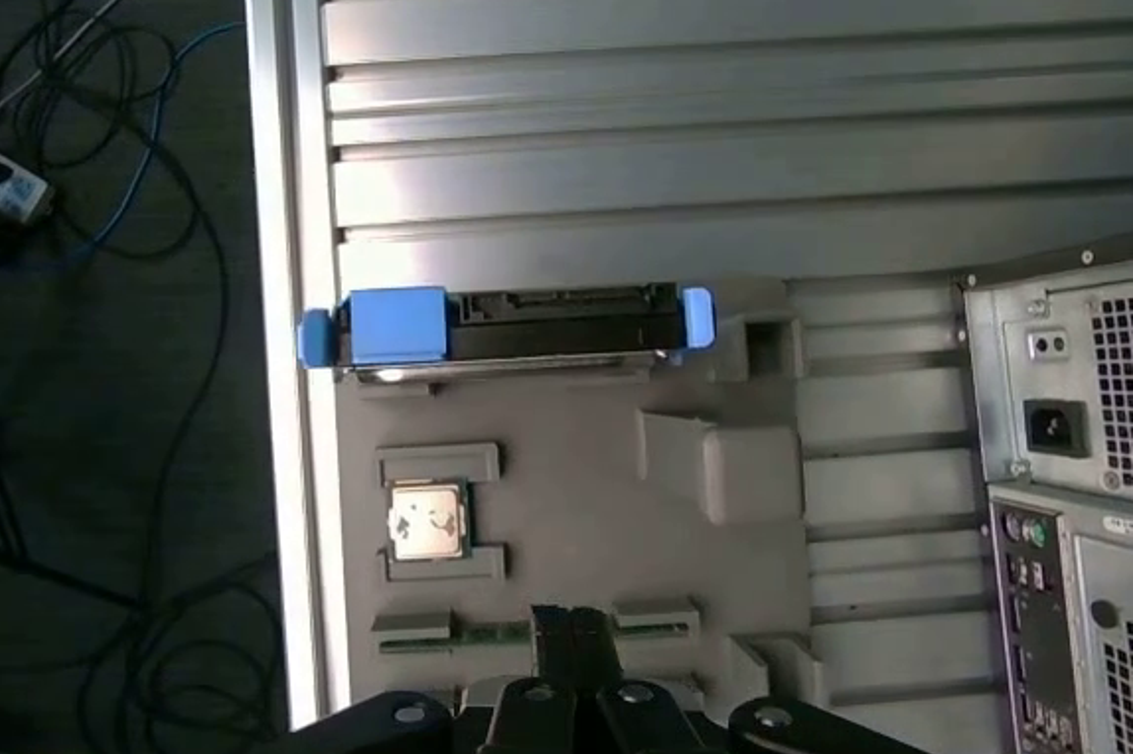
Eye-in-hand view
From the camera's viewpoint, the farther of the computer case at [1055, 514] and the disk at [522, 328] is the computer case.
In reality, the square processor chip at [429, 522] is 0.037 metres wide.
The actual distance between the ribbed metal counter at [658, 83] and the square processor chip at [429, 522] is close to 0.237 metres.
